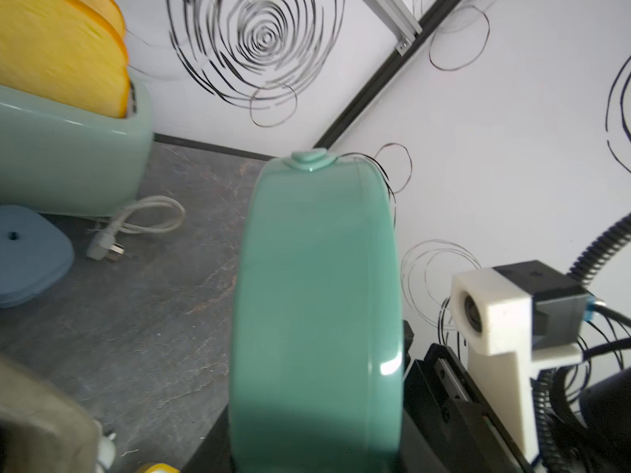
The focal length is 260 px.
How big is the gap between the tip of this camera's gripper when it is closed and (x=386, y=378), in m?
0.045

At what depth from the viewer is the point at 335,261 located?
2.56 inches

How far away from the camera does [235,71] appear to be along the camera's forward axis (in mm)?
526

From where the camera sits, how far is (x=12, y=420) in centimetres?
15.7

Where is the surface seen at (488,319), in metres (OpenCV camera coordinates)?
(0.080, 0.036, 0.122)

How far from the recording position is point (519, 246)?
20.62 inches

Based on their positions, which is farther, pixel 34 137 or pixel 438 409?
pixel 34 137

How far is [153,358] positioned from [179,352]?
0.107 ft

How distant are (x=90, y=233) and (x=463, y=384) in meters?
0.465

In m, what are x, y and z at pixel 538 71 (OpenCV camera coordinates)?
(0.415, -0.288, 0.496)

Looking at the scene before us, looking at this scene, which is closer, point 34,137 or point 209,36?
point 34,137

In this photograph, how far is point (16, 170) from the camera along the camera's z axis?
277 millimetres

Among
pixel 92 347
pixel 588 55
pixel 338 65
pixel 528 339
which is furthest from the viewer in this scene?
pixel 338 65

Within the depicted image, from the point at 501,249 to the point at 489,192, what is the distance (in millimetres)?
113

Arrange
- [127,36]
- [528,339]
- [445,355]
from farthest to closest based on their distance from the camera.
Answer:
[127,36], [445,355], [528,339]

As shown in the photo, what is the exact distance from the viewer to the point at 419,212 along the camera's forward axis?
0.653 meters

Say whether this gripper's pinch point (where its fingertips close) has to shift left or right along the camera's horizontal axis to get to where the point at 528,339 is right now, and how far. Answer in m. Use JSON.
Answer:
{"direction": "right", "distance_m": 0.098}

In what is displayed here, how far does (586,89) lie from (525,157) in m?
0.124

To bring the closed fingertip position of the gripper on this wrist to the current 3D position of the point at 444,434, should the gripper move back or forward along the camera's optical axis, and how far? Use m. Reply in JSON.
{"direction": "back", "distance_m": 0.020}

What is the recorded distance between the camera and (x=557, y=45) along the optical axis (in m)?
0.479

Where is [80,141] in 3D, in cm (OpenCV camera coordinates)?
(-24.8, -9.4, 27.9)

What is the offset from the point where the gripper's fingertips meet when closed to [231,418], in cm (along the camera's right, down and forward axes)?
(-1.9, -1.2, -3.4)

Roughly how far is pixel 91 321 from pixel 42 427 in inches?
7.77

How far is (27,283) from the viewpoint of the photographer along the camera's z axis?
27.6cm

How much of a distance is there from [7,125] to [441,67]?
72.6 centimetres

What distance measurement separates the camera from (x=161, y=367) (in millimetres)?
348
